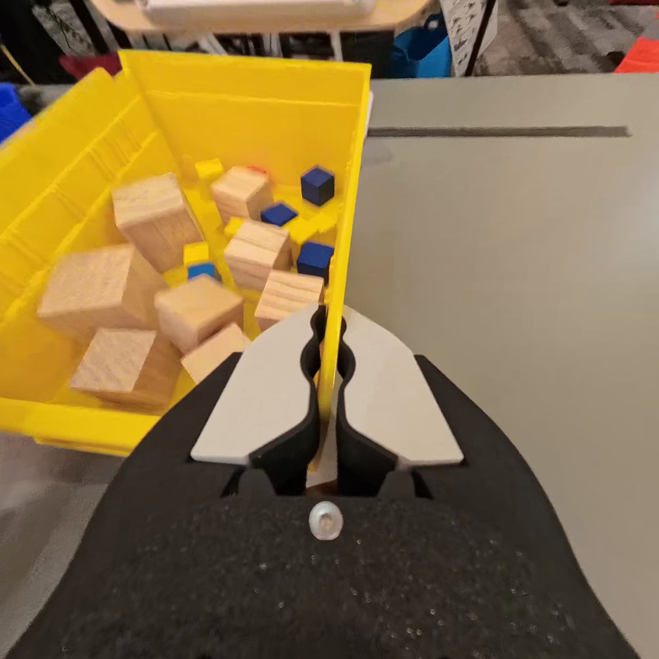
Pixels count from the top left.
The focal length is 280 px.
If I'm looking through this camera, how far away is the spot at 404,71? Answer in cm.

It's about 155.9 cm away.

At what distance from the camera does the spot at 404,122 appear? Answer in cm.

Close to 37.6 cm.

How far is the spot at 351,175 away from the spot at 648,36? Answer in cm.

187.1 cm or so.

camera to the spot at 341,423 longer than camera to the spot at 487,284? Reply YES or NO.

NO

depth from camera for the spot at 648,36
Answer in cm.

The depth is 108.1 cm.

